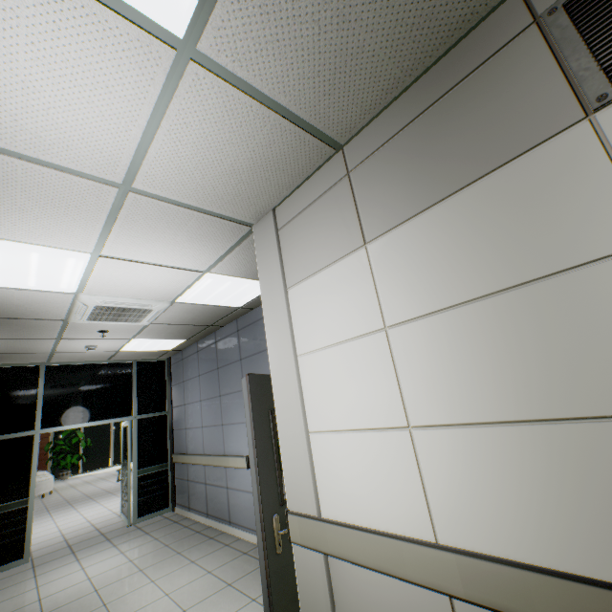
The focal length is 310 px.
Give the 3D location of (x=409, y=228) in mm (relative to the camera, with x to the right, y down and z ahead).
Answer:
(532, -400, 1569)

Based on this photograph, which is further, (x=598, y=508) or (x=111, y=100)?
(x=111, y=100)

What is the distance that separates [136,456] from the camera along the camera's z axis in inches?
254

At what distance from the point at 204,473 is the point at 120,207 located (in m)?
5.20

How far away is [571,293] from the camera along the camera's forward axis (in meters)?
1.08

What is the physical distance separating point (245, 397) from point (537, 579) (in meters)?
1.79

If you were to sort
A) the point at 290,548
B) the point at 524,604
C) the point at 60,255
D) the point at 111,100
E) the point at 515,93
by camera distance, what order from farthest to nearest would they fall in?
the point at 60,255
the point at 290,548
the point at 111,100
the point at 515,93
the point at 524,604

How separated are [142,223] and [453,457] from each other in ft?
8.22

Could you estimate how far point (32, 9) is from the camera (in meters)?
1.09

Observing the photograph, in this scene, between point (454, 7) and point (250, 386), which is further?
point (250, 386)

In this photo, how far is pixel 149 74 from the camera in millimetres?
1354

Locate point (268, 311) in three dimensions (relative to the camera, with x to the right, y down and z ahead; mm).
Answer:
(-292, 41, 2369)

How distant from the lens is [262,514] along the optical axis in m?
2.03

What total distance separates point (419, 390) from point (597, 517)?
681mm

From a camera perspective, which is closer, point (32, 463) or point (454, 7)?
point (454, 7)

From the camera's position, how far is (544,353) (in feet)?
3.69

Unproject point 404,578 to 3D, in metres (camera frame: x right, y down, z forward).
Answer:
(0.45, 1.24, 1.39)

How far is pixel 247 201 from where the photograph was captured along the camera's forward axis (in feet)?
7.52

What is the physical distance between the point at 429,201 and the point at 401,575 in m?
1.76

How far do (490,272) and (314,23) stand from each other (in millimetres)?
1266

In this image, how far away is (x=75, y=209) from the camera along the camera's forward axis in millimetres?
2088

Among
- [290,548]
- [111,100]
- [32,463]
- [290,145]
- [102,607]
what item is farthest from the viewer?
[32,463]

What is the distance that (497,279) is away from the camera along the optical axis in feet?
4.12
